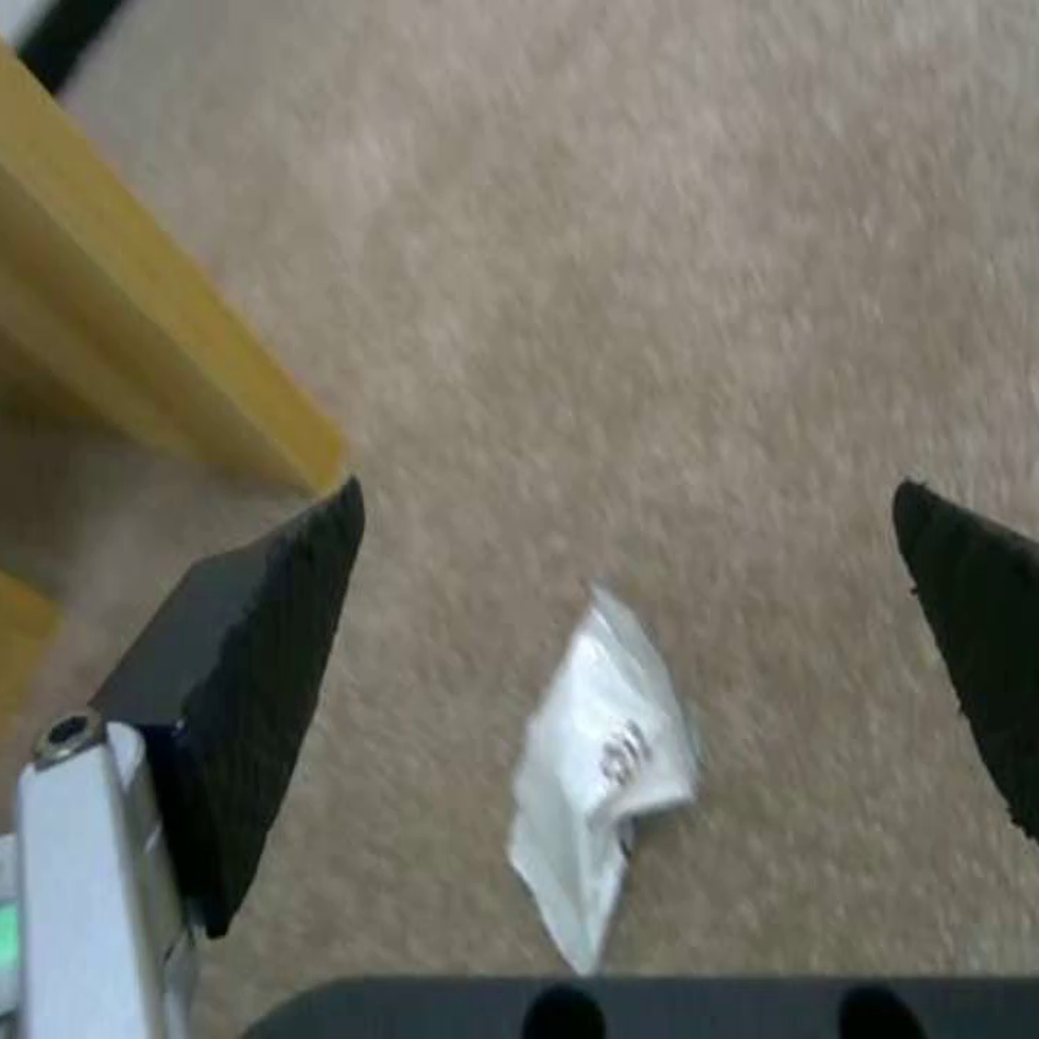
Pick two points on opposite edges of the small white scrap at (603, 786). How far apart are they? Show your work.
Actual size: about 5.2 cm
Endpoints: (523, 748), (657, 813)
Size in the image = sqrt((657 - 523)^2 + (813 - 748)^2) = 149 px
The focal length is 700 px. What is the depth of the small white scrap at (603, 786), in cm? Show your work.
Depth = focal length * actual size / size in the image = 700 * 5.2 / 149 = 24.4 cm
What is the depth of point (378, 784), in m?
0.28
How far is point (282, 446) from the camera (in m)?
0.35
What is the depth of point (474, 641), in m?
0.29
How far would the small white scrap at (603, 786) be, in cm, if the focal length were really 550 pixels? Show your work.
Depth = focal length * actual size / size in the image = 550 * 5.2 / 149 = 19.2 cm
